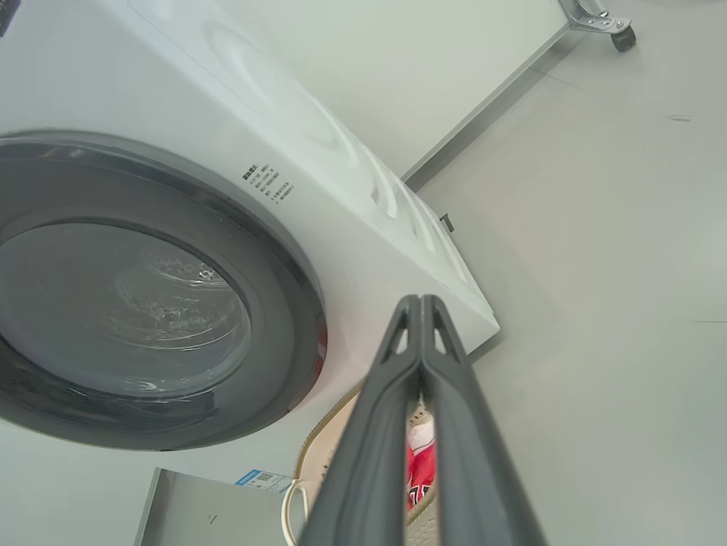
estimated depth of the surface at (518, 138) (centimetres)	83
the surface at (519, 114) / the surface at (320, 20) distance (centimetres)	50
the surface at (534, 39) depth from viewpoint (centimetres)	83
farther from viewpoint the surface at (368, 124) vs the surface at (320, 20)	surface at (368, 124)
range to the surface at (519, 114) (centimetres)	88
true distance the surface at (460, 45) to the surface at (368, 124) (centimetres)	28
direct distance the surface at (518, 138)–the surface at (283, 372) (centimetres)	72
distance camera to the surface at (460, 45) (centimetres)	82
